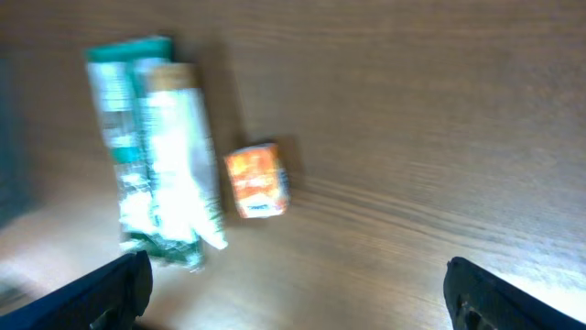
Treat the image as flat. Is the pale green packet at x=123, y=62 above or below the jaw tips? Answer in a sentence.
In the image, the pale green packet at x=123, y=62 is above the jaw tips.
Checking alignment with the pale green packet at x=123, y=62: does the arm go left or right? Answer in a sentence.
The side of the gripper that the pale green packet at x=123, y=62 is on is the left.
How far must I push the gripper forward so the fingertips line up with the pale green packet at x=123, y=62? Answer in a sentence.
The axial distance from the jaws to the pale green packet at x=123, y=62 is 33.6 cm.
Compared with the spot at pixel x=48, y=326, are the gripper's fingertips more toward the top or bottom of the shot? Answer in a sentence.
The gripper's fingertips are nearer the top of the shot than the spot at pixel x=48, y=326.
